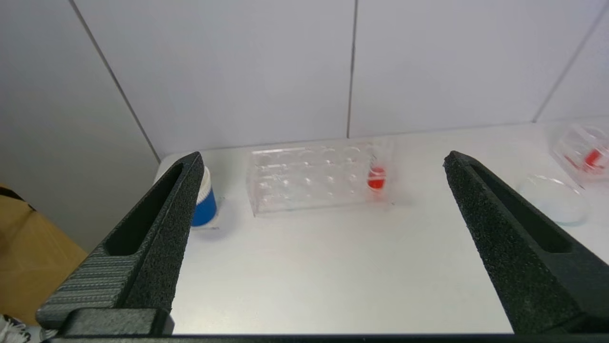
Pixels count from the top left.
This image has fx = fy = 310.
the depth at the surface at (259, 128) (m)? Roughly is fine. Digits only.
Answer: 0.62
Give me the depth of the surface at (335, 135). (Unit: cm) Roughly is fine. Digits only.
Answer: 63
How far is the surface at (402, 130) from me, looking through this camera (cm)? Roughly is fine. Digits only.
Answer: 64
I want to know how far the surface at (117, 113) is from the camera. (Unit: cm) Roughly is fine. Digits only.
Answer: 59
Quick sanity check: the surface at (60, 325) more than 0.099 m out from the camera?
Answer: No.
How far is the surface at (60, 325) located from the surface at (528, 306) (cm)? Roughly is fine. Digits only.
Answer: 10
